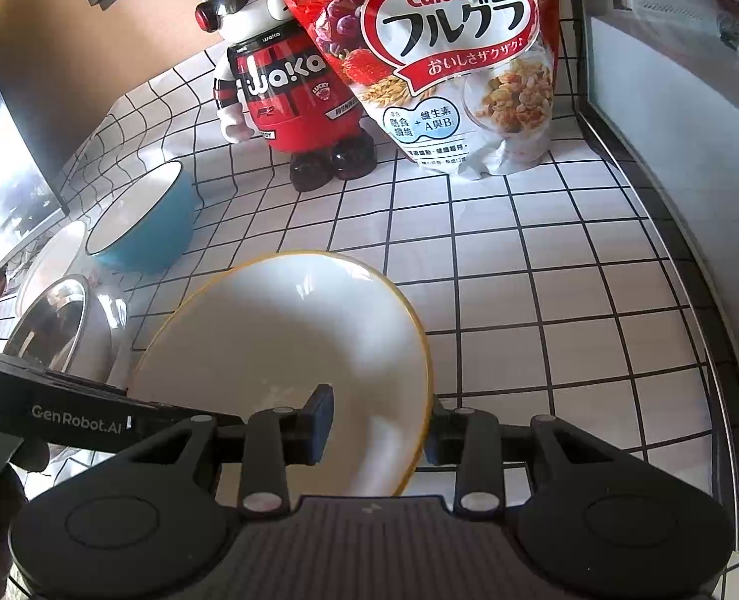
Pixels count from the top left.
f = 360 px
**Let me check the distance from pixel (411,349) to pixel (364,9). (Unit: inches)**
9.0 in

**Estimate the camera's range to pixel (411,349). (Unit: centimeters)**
12.4 cm

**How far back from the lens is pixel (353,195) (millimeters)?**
319 mm

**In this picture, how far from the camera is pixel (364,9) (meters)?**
0.196 m

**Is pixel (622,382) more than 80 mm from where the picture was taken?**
yes

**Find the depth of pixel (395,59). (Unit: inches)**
8.7 in

